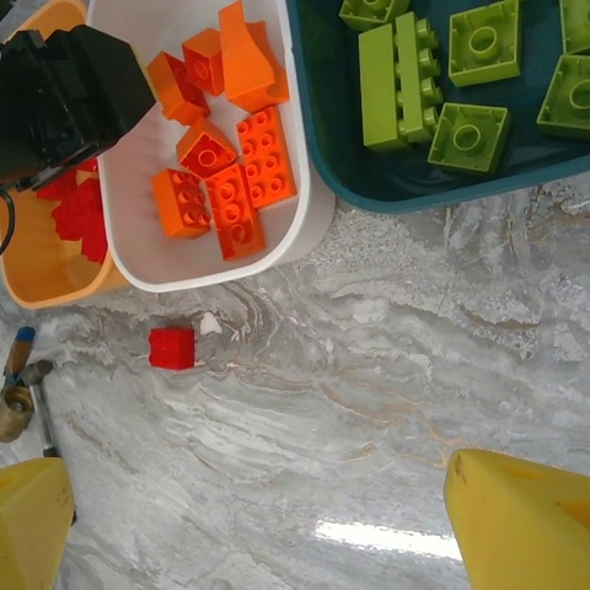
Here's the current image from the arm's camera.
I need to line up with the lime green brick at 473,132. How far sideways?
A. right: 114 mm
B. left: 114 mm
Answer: A. right: 114 mm
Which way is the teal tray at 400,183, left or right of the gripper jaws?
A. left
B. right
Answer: B. right
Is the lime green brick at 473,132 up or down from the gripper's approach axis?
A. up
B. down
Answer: A. up
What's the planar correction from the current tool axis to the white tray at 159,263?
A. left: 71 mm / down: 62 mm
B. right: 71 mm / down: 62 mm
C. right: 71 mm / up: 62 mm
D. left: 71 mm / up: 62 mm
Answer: A. left: 71 mm / down: 62 mm
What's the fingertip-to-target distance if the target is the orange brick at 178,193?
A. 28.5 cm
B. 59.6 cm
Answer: A. 28.5 cm
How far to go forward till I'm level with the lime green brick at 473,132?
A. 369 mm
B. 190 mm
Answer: B. 190 mm
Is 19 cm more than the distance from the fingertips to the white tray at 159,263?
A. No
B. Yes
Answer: A. No
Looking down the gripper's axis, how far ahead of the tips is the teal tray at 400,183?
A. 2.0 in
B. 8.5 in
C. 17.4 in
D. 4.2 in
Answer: B. 8.5 in
